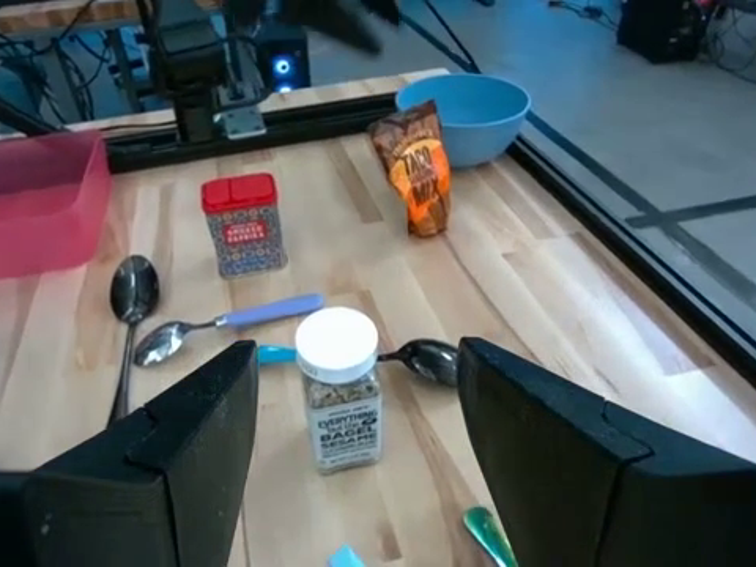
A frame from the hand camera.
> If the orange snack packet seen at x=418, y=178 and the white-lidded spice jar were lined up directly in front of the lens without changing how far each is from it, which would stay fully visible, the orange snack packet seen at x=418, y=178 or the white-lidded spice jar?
the white-lidded spice jar
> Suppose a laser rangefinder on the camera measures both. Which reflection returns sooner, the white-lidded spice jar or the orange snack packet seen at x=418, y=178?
the white-lidded spice jar
